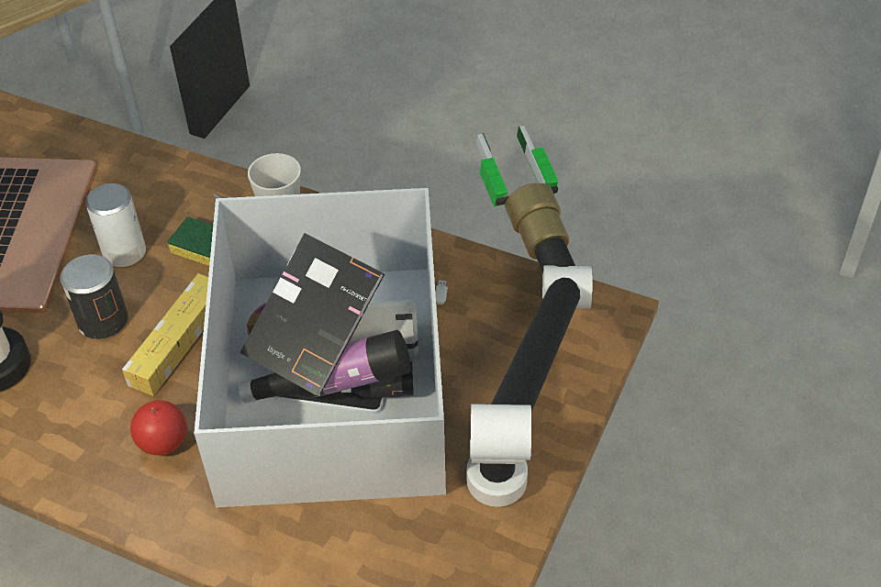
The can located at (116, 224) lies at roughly 1.81 m from the camera.
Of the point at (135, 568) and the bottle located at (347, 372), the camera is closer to the bottle located at (347, 372).
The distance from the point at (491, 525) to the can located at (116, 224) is 0.71 m.
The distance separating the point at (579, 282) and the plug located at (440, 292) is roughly 0.23 m.
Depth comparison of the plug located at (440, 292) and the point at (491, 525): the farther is the plug located at (440, 292).
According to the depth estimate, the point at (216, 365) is 1.64 m from the camera.
